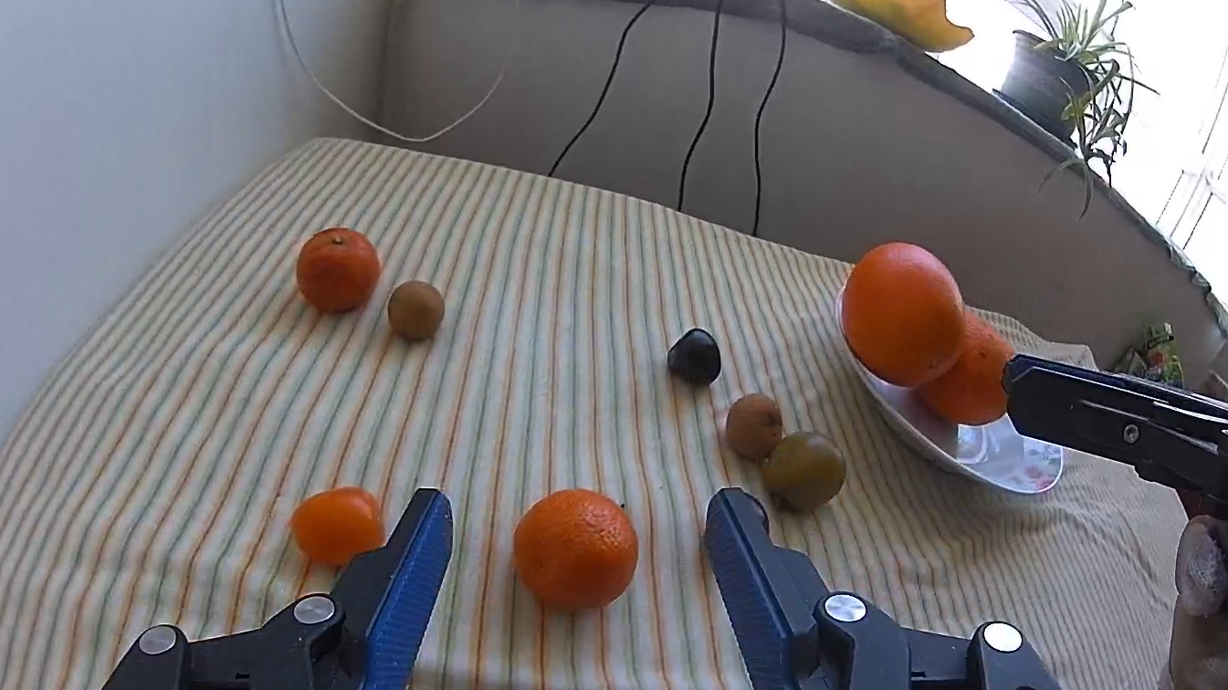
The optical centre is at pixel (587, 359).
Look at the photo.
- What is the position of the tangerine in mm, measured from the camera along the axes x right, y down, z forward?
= (-1, 53, 148)
